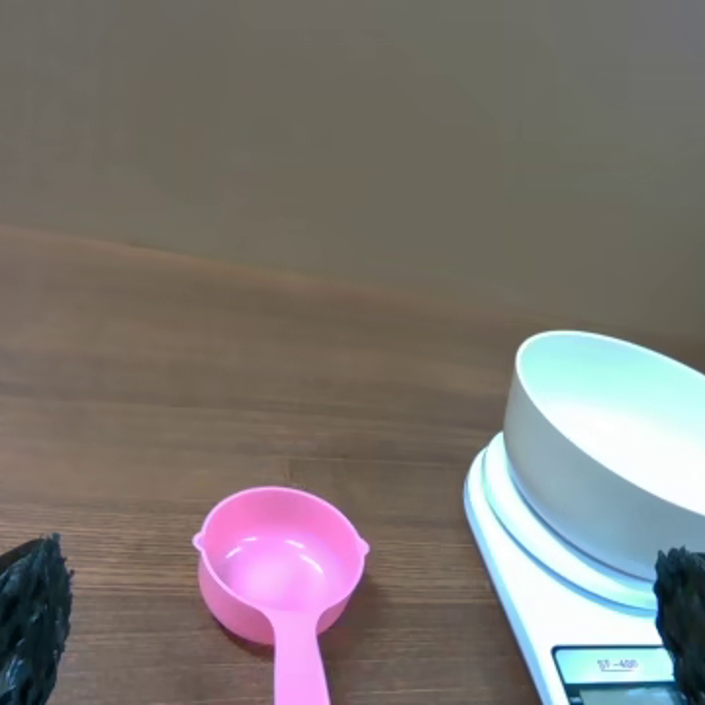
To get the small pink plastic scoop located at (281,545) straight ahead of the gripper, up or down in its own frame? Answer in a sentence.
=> To aim directly at the small pink plastic scoop located at (281,545), the end effector must shift, in its own frame, down.
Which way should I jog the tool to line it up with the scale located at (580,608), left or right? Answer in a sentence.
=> Aligning the TCP with the scale located at (580,608) requires a shift to the right.
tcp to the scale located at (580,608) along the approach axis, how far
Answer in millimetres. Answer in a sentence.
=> The approach-axis offset between the TCP and the scale located at (580,608) is 155 millimetres.
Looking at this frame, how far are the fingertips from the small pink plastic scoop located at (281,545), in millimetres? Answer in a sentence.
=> The straight-line distance between the gripper tips and the small pink plastic scoop located at (281,545) is 230 millimetres.
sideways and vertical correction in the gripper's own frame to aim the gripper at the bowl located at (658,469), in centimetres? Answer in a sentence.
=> Aligning the claw with the bowl located at (658,469) in the gripper's own frame takes 18.0 centimetres right and 17.2 centimetres down.
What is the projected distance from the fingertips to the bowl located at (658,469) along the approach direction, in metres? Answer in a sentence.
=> Projected onto the approach axis, the distance from the fingertips to the bowl located at (658,469) comes to 0.262 metres.
